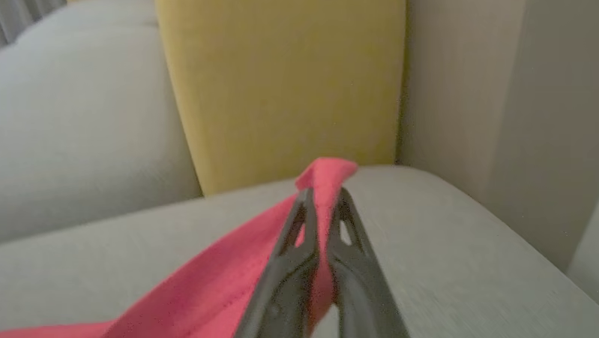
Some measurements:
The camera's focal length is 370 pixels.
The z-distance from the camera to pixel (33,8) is 300 cm.
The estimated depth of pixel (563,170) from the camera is 46 cm.
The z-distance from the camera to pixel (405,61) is 52 cm.
